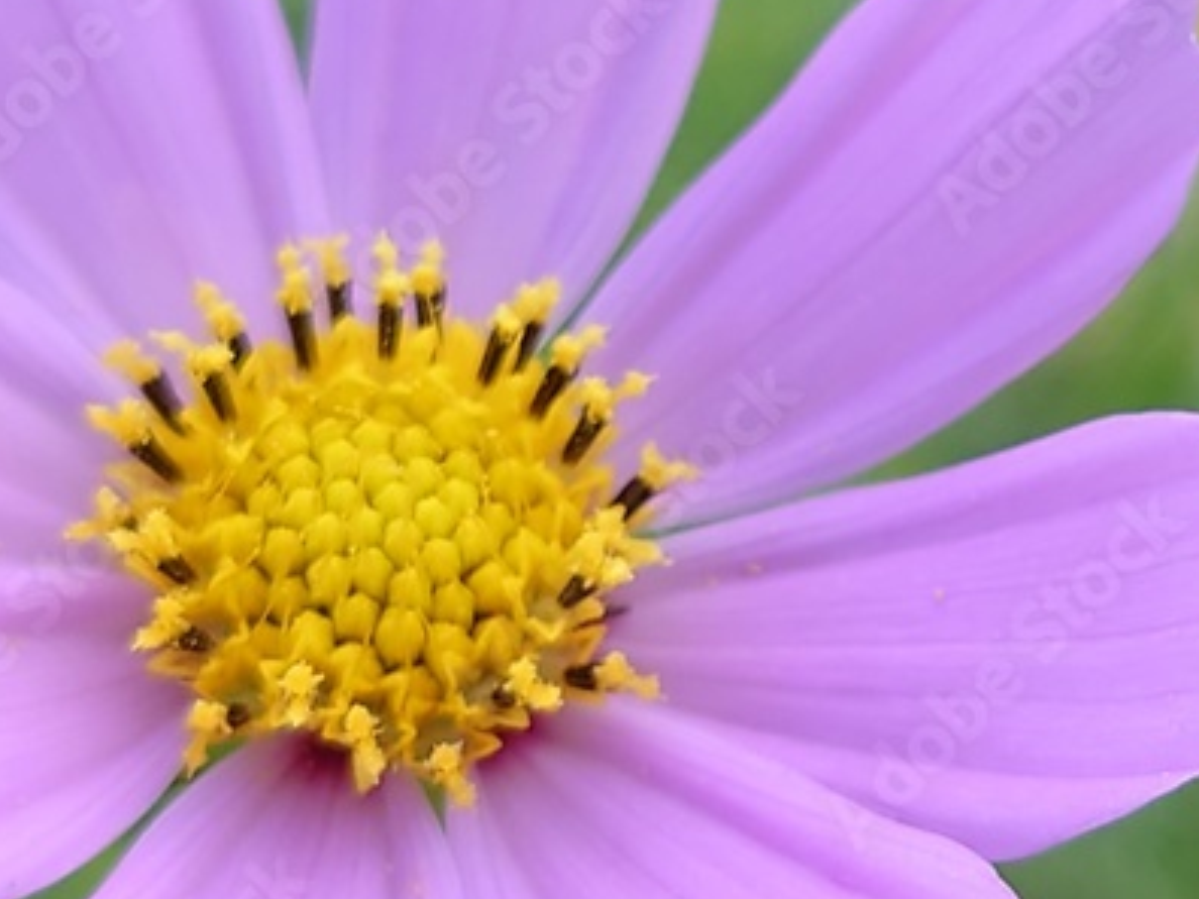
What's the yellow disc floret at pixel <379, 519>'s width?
0.7 inches.
